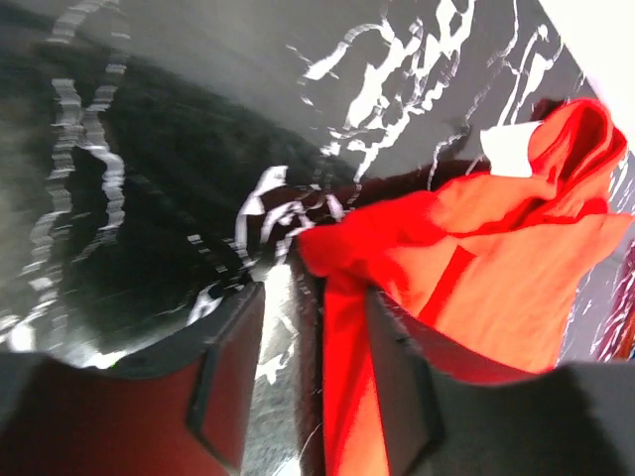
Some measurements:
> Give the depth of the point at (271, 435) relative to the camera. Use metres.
0.185 m
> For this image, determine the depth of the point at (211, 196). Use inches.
5.1 in
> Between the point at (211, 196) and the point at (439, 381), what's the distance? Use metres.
0.095 m
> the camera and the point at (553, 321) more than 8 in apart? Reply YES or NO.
YES
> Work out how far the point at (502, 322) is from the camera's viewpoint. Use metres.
0.251 m
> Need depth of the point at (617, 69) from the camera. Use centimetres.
22.9 cm
